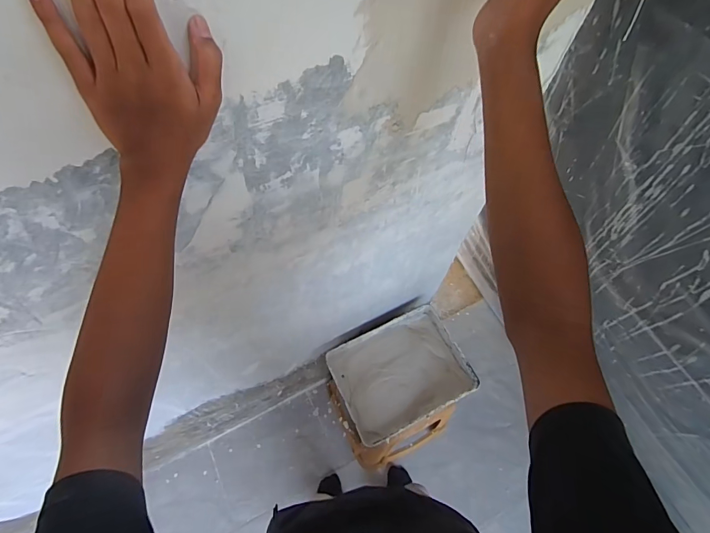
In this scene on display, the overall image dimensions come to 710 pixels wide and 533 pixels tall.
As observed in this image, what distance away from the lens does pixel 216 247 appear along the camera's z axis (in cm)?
52.4

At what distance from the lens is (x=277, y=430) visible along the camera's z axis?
1446 mm

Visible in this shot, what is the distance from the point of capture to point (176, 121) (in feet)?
1.018

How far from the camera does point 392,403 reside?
1.008m

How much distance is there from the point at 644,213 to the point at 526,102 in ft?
1.733

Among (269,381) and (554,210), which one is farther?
(269,381)

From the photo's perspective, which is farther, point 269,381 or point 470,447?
point 470,447

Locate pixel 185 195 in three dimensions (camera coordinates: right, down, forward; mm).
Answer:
(-187, -79, 427)

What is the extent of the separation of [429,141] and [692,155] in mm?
387

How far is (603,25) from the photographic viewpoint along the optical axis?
0.578 meters

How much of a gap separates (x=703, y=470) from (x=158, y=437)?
1347mm

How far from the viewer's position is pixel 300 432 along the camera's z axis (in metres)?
1.435

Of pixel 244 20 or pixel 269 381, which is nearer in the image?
pixel 244 20

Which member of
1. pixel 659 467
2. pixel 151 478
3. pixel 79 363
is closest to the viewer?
pixel 79 363

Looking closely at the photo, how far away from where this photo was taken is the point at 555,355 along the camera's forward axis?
1.105 feet

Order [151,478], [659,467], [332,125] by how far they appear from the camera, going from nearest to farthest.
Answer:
1. [332,125]
2. [659,467]
3. [151,478]

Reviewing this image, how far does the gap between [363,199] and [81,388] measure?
418 mm

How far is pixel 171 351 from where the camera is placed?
70.1cm

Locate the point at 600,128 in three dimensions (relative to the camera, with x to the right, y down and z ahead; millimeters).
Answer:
(438, -246, 689)

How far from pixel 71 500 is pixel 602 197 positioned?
91.5 centimetres

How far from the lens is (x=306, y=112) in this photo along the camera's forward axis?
41.6cm

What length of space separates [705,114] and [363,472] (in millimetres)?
1325

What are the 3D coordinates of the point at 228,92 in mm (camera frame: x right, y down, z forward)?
(-117, -161, 357)
